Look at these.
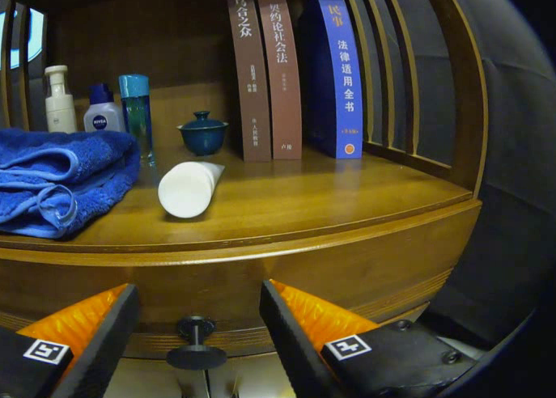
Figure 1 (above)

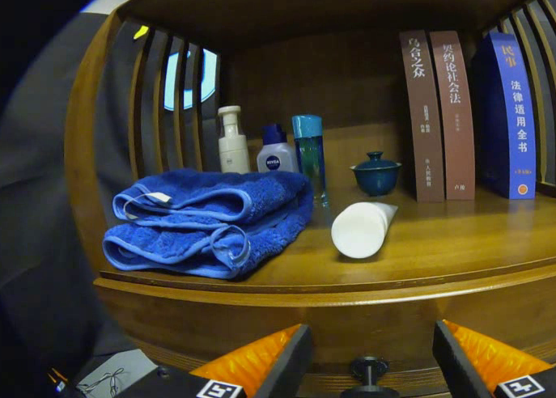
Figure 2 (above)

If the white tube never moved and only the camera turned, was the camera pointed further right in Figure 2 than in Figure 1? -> no
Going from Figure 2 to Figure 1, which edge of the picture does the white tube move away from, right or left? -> right
